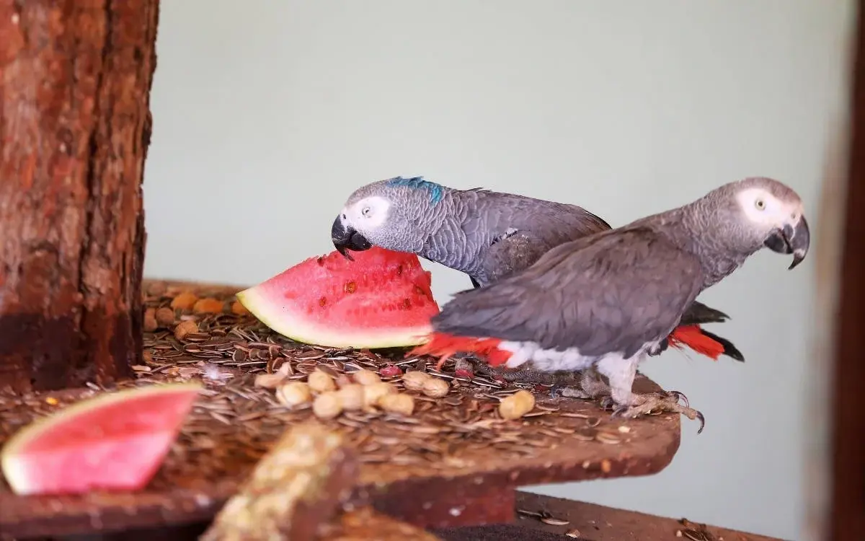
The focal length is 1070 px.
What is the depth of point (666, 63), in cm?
109.6
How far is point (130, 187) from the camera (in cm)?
70.9
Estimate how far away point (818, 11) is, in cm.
103.8
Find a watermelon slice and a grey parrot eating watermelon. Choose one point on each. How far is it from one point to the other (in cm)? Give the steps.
Watermelon slice: pixel (347, 300), depth ≈ 85.0 cm
Grey parrot eating watermelon: pixel (486, 239), depth ≈ 80.0 cm
Offset in the image plane ≈ 11.8 cm
Depth offset = 85.0 − 80.0 = 5.0 cm
Distance = √(offset in the image plane² + depth offset²) = √(11.8² + 5.0²) = 12.8 cm
